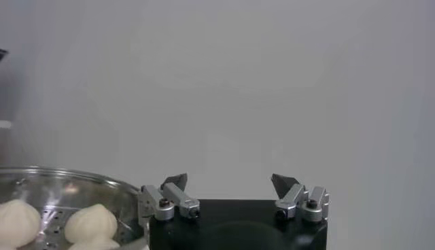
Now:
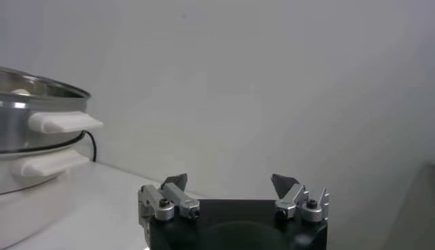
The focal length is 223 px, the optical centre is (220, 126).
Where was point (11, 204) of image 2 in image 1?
out of view
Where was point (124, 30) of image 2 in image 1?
[204, 125]
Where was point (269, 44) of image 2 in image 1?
[382, 146]
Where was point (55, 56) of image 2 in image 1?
[141, 148]
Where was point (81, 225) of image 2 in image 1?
out of view
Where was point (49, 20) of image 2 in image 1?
[142, 115]
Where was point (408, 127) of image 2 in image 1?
out of view
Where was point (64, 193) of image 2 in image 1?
out of view
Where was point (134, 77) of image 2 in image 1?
[211, 174]
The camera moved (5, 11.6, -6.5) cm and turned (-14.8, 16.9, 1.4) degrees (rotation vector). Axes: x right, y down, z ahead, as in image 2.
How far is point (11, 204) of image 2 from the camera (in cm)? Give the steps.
In image 1: out of view, so can't triangulate
Depth by eye ≈ 28.9 cm
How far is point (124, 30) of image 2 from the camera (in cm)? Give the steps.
In image 1: (204, 125)
Lens distortion: small
Corrected for the turn = (204, 125) rotated by (14.8, -16.9, -1.4) degrees = (131, 65)
Parallax in y = 65 − 30 = 35 px
Pixels from centre = 65 − 126 = -61 px
Depth = (focal length × move down − pixels from centre × move ahead) ÷ parallax = (223 × 11.6 − (-61) × (-6.5)) ÷ 35 = (2586.8 − 396.5) ÷ 35 = 2190.3 ÷ 35 = 62.6 cm
